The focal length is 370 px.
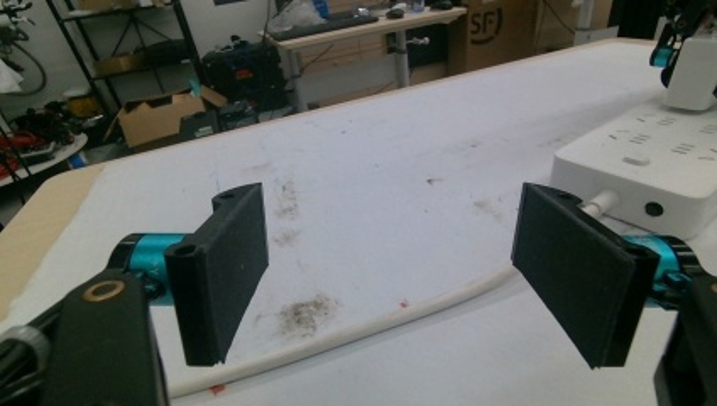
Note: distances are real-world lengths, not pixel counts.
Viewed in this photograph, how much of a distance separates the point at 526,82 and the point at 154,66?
289.2 cm

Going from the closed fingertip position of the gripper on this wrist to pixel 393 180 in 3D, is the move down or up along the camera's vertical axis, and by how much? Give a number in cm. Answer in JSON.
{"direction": "up", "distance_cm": 2.5}

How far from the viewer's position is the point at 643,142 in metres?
0.250

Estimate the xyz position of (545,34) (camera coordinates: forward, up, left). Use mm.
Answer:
(2569, 1179, -1329)

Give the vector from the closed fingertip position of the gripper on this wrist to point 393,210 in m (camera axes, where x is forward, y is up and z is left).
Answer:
(0.160, 0.000, -0.016)

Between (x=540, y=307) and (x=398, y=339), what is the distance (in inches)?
2.90

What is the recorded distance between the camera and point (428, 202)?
0.277 meters

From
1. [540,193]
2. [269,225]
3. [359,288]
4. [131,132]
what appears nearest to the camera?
[540,193]

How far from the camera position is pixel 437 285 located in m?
0.206

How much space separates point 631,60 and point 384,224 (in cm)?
49.7

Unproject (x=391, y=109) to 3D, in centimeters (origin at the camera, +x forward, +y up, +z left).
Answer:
(46.6, 11.8, -4.4)

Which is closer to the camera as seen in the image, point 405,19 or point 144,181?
point 144,181

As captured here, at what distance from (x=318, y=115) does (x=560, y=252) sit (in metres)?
0.425

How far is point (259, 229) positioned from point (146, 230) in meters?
0.241

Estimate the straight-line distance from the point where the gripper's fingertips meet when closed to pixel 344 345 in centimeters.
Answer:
9.4

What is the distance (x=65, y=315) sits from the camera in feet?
0.186

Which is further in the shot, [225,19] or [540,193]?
[225,19]

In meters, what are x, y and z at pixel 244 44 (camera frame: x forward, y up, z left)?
(2.621, 1.126, 0.811)

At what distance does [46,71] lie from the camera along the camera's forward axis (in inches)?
101.72

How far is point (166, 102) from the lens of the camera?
93.14 inches

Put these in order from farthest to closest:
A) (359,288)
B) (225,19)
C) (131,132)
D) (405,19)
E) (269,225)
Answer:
(225,19) → (131,132) → (405,19) → (269,225) → (359,288)

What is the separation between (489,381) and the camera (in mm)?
155

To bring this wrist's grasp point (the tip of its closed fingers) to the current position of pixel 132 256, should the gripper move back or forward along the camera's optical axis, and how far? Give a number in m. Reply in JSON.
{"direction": "back", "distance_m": 0.034}

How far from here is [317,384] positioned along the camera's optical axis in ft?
0.539

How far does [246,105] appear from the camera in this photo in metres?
1.788

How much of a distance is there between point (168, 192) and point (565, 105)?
42.6 cm

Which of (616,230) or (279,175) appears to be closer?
(616,230)
